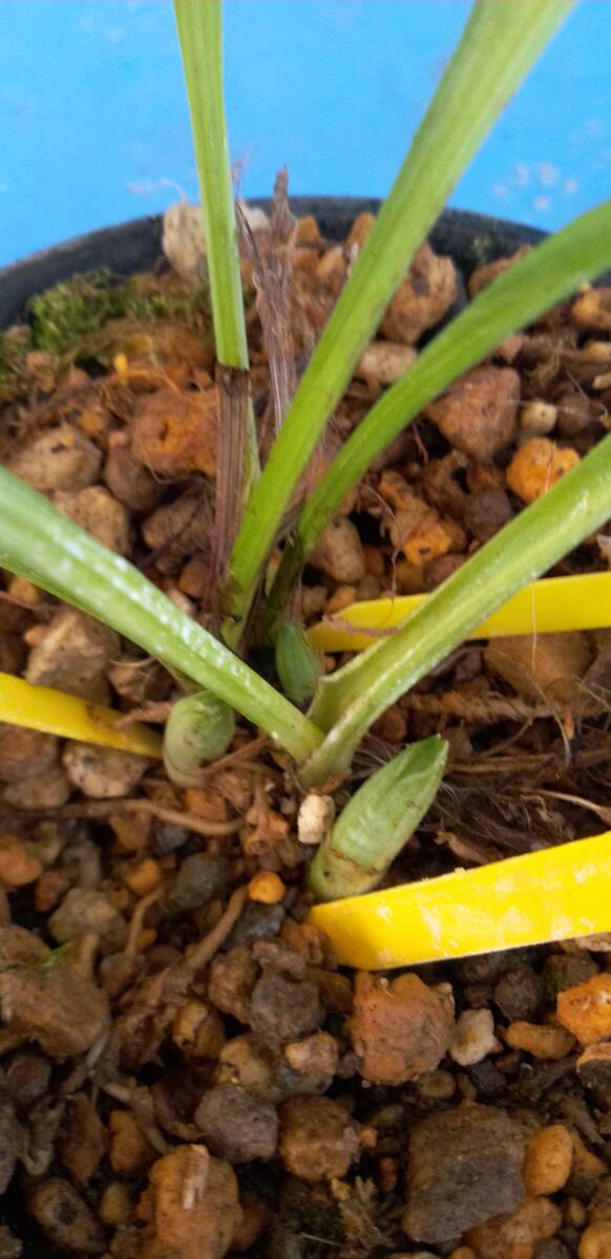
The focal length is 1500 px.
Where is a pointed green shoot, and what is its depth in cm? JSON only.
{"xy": [378, 823], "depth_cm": 19.4}
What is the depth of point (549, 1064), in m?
0.211
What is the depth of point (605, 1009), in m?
0.207
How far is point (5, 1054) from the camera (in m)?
0.200
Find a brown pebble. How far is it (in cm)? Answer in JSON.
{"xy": [461, 1172], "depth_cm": 19.6}
